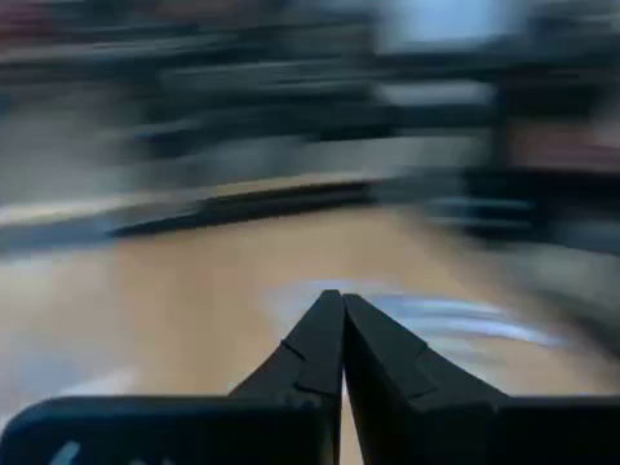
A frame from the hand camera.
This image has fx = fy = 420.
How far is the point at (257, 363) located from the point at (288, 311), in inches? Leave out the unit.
3.2
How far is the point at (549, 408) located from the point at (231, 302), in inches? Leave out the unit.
18.5
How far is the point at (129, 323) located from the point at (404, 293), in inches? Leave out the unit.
12.4
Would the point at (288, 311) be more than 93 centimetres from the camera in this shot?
no
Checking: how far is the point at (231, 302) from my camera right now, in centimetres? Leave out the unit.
48.8
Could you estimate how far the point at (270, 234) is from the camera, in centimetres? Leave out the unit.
63.9
